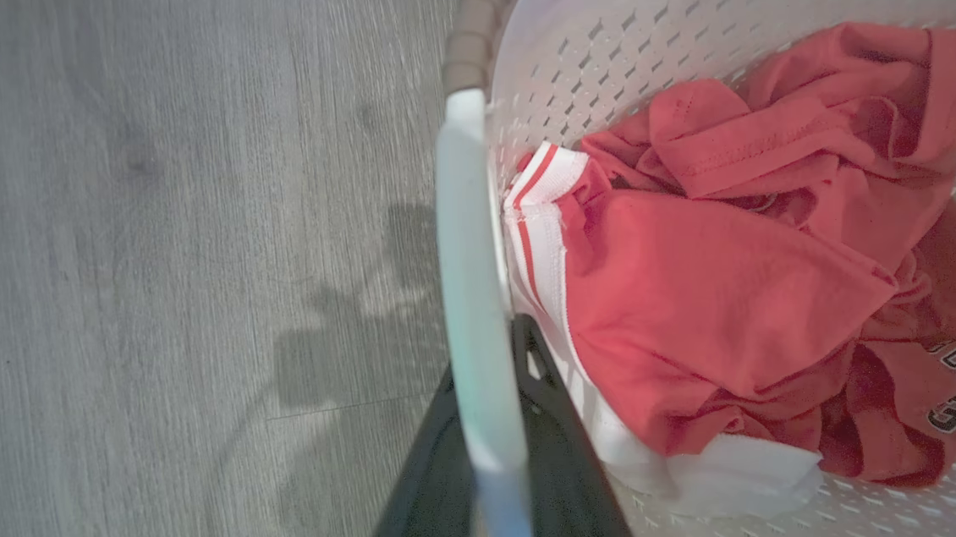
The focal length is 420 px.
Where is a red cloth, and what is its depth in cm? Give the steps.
Pixel: (777, 260)
Edges: (765, 437), (818, 33)
Apparent size = √((818 − 765)² + (437 − 33)²) = 407 px
Physical size ≈ 18.0 cm
Distance = focal length × physical size ÷ apparent size = 420 × 18.0 ÷ 407 = 18.6 cm
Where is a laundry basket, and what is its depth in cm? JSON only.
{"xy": [567, 48], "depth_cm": 14.0}
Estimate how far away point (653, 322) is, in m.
0.18
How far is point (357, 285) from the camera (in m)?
0.25
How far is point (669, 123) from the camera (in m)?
0.18
